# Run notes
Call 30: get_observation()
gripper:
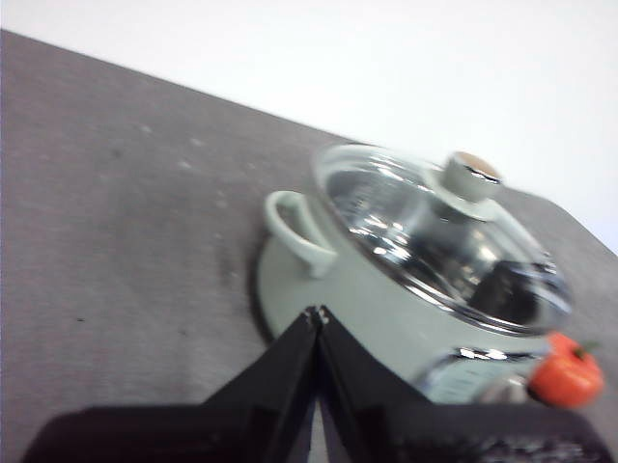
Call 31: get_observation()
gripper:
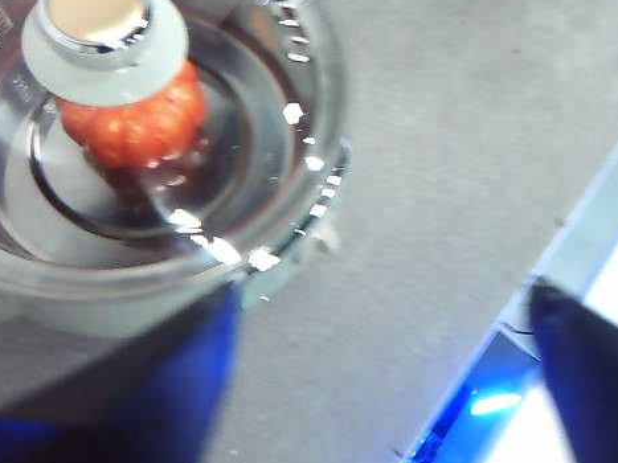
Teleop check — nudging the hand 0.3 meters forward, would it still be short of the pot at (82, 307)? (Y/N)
N

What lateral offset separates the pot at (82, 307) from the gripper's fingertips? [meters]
0.142 meters to the left

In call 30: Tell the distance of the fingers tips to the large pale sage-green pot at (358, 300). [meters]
0.163 meters

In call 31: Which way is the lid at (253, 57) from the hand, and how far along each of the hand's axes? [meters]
0.092 meters to the left, 0.002 meters up and 0.316 meters forward

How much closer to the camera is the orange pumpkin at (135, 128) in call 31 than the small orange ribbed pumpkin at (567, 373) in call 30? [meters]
0.096 meters

